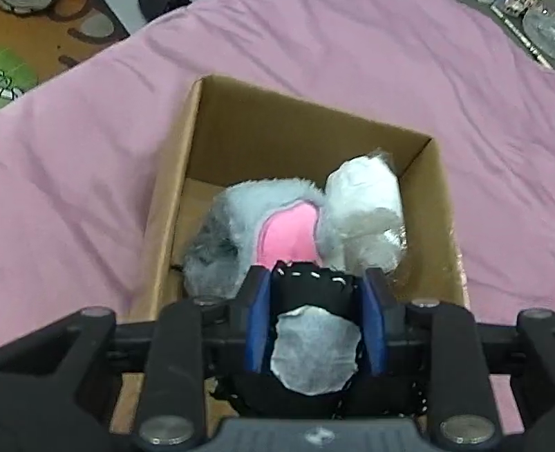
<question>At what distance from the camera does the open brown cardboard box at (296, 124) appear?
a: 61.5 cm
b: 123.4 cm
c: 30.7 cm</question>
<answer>c</answer>
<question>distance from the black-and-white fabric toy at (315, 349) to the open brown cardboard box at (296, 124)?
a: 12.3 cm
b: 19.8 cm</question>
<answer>b</answer>
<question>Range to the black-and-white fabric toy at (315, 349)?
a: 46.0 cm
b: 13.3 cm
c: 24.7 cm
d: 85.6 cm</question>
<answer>b</answer>
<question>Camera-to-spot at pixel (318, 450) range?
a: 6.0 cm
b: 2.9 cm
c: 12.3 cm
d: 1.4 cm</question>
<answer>a</answer>
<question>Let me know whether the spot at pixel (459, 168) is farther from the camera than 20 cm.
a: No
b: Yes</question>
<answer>b</answer>
